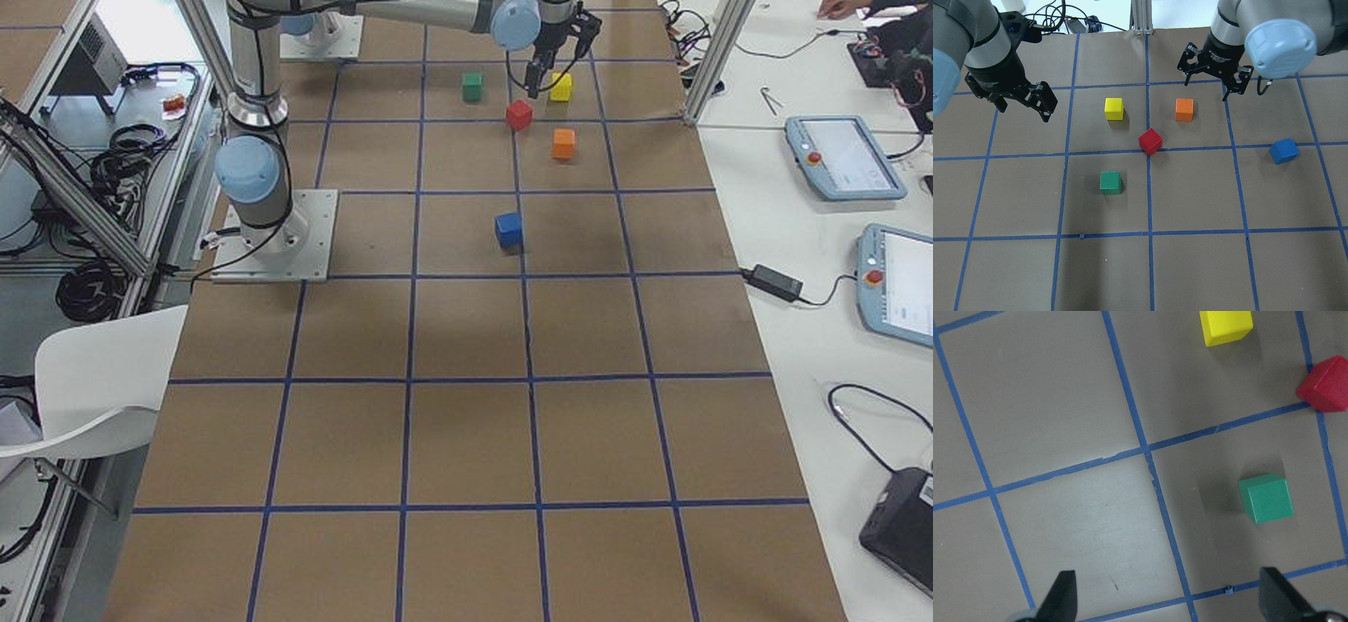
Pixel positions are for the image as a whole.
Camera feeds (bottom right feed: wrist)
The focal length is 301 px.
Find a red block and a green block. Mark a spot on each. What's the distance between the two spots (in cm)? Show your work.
Red block: at (1324, 385), depth ≈ 35.6 cm
Green block: at (1267, 499), depth ≈ 37.9 cm
Gap in the image plane ≈ 15.0 cm
Depth gap = 37.9 - 35.6 = 2.3 cm
Straight-line distance = √(gap in the image plane² + depth gap²) = √(15.0² + 2.3²) = 15.2 cm
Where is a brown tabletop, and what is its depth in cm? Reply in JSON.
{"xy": [1055, 407], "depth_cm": 42.3}
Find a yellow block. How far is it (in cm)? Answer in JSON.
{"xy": [1227, 326], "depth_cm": 35.0}
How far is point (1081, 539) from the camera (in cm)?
45.0
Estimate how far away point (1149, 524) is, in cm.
44.1
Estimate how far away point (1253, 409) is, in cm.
41.0
